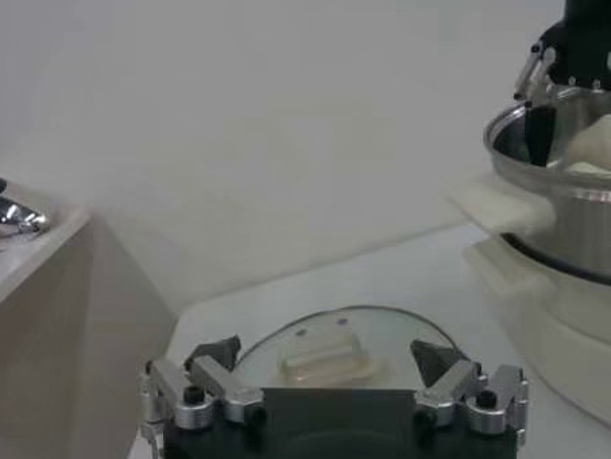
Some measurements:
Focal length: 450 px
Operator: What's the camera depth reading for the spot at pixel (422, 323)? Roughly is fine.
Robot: 520 mm
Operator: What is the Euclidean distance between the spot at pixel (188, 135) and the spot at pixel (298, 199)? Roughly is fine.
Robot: 184 mm
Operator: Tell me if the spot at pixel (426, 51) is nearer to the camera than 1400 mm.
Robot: yes
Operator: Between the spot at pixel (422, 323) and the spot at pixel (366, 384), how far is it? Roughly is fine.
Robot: 108 mm
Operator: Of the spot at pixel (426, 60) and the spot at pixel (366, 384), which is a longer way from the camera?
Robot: the spot at pixel (426, 60)
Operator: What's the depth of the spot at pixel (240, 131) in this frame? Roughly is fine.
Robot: 635 mm
